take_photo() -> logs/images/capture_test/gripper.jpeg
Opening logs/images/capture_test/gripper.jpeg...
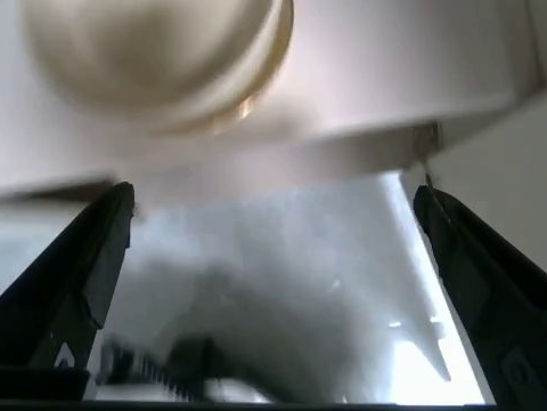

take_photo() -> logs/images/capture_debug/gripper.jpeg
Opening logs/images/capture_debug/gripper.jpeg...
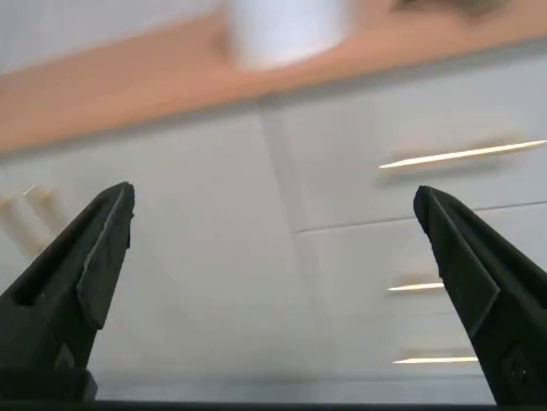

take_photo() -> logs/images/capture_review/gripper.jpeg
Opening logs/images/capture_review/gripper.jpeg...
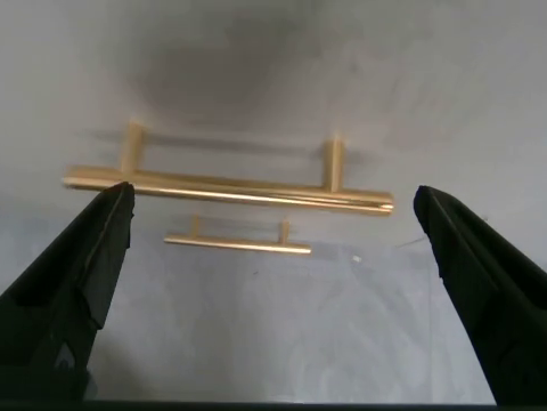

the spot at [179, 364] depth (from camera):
0.56 m.
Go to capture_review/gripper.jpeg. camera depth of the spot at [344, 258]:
0.58 m.
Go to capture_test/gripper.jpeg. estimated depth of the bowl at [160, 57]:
0.22 m.
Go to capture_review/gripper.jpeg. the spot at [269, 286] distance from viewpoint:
0.58 m.
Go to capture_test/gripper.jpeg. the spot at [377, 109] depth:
0.24 m.
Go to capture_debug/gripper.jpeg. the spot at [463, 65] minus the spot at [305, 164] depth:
-0.08 m.
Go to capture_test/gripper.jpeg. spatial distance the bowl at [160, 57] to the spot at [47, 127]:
0.12 m.
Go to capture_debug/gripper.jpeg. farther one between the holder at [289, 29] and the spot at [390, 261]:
The spot at [390, 261].
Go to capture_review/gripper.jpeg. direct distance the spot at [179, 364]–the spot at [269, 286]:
0.18 m.
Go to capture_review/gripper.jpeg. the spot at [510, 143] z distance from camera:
0.18 m.
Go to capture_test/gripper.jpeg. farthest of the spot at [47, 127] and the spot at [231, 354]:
The spot at [231, 354].
